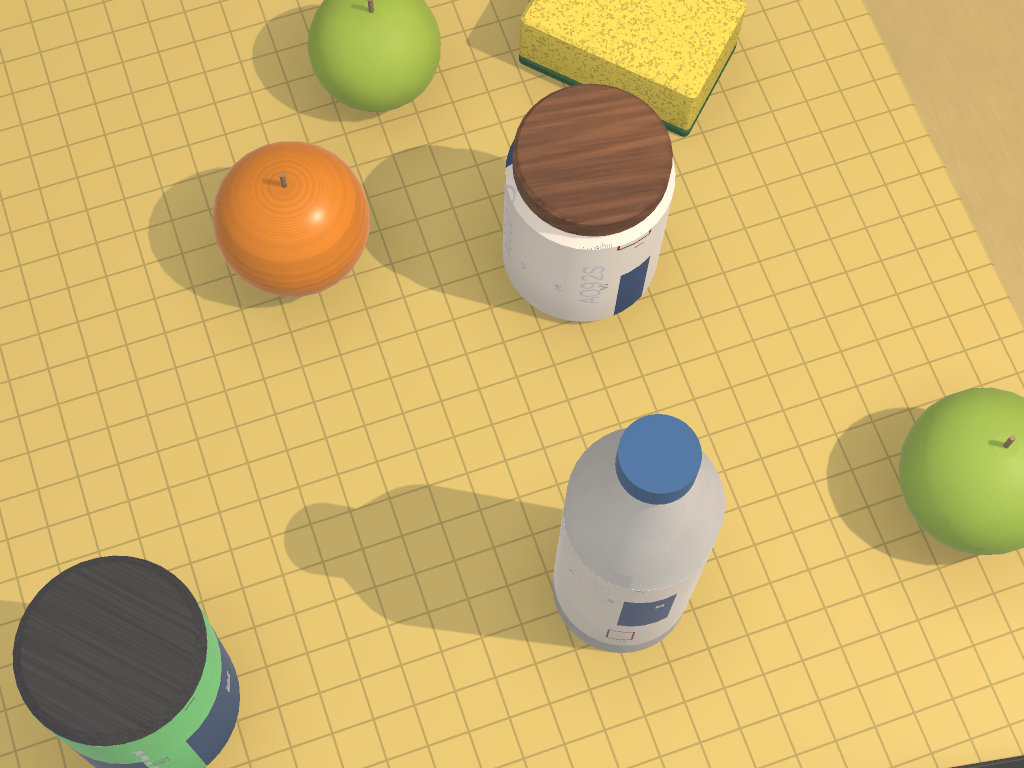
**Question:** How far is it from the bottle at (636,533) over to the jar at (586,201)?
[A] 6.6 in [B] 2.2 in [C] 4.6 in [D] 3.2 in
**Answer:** [A]

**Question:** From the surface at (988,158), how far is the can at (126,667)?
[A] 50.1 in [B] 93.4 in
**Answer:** [A]

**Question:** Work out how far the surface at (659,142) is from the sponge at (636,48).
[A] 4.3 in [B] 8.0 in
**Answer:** [A]

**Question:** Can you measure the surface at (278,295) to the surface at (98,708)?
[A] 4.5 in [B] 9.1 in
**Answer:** [B]

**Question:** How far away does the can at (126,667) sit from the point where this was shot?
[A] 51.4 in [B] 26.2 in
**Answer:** [B]

